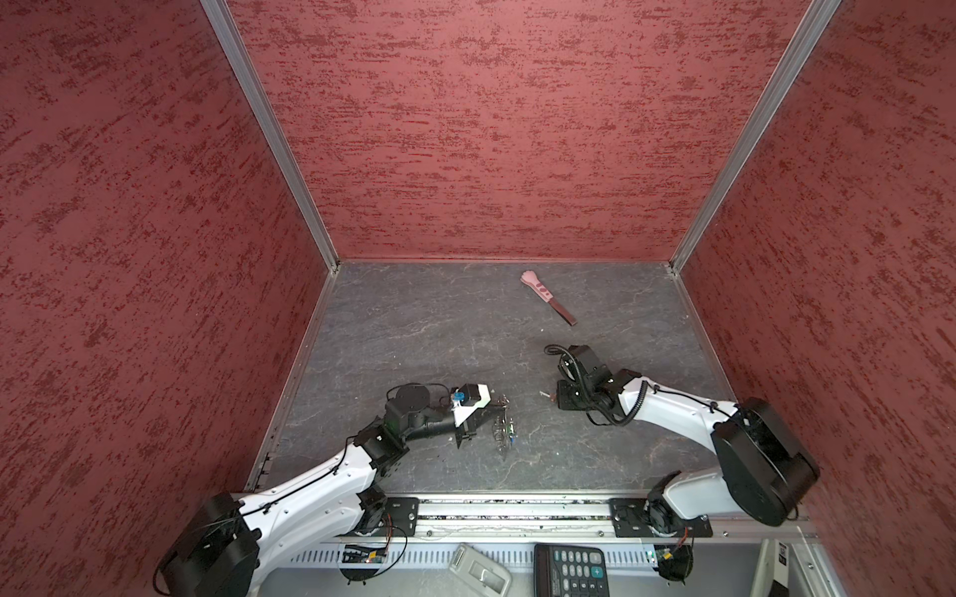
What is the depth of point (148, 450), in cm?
59.4
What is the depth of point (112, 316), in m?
0.537
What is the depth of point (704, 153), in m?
0.973
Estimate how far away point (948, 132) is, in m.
0.536
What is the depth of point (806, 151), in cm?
77.3
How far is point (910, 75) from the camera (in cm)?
58.6
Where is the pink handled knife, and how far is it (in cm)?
(529, 277), 115.5 cm
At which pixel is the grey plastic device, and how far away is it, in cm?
(487, 575), 68.1 cm
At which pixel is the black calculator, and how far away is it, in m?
(559, 570), 0.676 m
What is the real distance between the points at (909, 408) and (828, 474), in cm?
22.0
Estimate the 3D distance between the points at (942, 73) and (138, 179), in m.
1.263
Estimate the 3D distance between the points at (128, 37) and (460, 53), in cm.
56.1
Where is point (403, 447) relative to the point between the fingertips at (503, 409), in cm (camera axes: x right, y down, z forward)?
-17.6, 3.5, -10.0
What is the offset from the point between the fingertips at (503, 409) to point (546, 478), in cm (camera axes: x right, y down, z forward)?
10.1, 18.1, 8.1
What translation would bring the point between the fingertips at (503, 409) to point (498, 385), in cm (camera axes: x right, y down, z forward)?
-0.3, 0.9, 22.4
